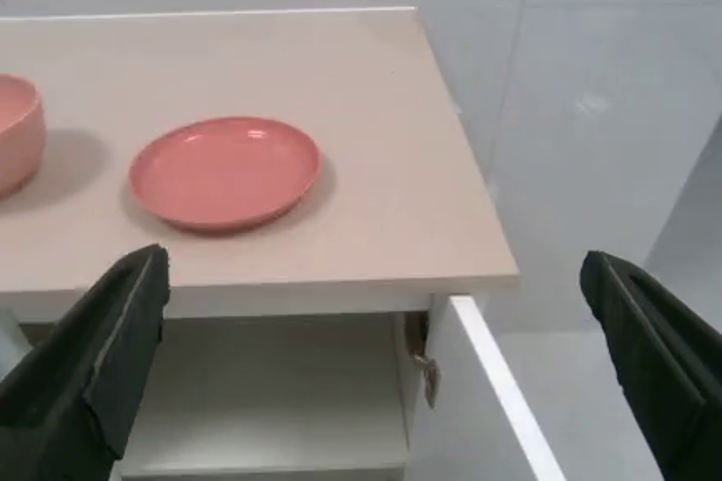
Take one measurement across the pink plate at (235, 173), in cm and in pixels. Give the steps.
True size ≈ 16.8 cm
Endpoints: (130, 173), (318, 173)
Size in pixels = 318 - 130 = 188 px
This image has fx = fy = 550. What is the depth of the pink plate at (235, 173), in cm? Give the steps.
Depth = focal length * true size / size in pixels = 550 * 16.8 / 188 = 49.1 cm
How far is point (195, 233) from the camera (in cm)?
45.4
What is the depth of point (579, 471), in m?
1.103
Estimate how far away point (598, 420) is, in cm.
117.6
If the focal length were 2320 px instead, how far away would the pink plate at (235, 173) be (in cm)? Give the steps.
Depth = focal length * true size / size in pixels = 2320 * 16.8 / 188 = 207.3 cm
